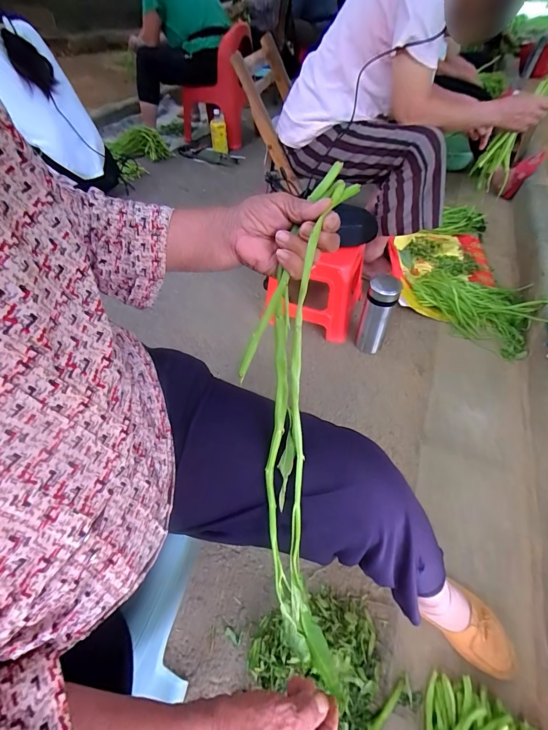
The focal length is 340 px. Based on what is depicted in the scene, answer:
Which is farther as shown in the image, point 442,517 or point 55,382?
point 442,517

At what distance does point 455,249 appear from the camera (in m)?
1.339

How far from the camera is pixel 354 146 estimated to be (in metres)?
1.002

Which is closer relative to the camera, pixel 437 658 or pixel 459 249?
pixel 437 658

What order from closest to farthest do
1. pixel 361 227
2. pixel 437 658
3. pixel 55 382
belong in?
pixel 55 382
pixel 437 658
pixel 361 227

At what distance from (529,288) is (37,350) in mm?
1319

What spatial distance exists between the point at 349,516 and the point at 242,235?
0.316 meters

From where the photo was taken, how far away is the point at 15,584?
21.5 cm

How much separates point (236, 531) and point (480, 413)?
768 mm

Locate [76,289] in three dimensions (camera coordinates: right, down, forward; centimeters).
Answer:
(-14.6, -5.6, 25.5)

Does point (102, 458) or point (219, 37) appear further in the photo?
point (219, 37)

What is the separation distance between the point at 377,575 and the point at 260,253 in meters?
0.437

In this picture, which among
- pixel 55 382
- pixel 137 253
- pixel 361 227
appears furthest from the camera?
pixel 361 227

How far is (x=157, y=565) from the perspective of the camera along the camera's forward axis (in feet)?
1.268

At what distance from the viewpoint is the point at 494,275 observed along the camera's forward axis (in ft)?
4.202

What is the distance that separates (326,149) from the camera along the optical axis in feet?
3.443

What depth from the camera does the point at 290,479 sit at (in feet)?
1.185

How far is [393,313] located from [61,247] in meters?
1.043

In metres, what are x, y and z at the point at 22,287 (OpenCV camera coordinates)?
(-0.152, -0.047, 0.209)

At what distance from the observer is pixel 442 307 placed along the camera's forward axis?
1.129 metres

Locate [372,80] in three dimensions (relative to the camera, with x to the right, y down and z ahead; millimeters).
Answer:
(271, -785, 950)

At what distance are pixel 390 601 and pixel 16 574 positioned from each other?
0.643 m

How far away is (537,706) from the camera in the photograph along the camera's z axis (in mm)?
545
